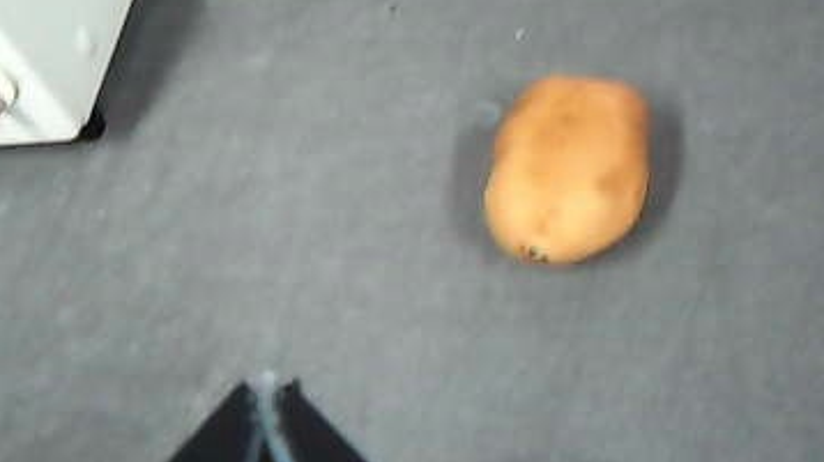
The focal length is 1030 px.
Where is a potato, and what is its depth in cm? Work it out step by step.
Position in the image: (569, 173)
Opposite edges: (561, 262), (573, 78)
Size in pixels = sqrt((573 - 561)^2 + (262 - 78)^2) = 184 px
Physical size ≈ 8.1 cm
Distance = focal length * physical size / size in pixels = 1030 * 8.1 / 184 = 45.3 cm
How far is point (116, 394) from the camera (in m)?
0.497
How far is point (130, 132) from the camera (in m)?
0.599
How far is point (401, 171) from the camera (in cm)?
51.7
